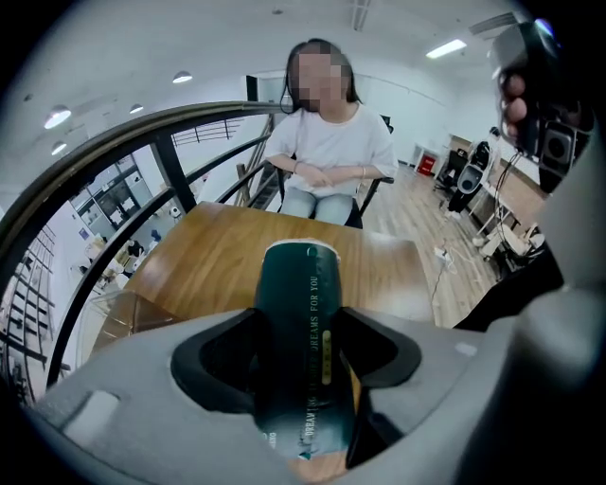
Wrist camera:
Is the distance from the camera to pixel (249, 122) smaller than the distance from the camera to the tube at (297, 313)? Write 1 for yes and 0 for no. 0
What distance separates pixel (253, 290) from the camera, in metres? 0.222 metres
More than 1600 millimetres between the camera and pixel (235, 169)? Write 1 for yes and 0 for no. 1
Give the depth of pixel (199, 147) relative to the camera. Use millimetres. 4496 millimetres
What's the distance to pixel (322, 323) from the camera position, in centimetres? 9.0 centimetres
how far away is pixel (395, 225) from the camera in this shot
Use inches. 62.6 inches
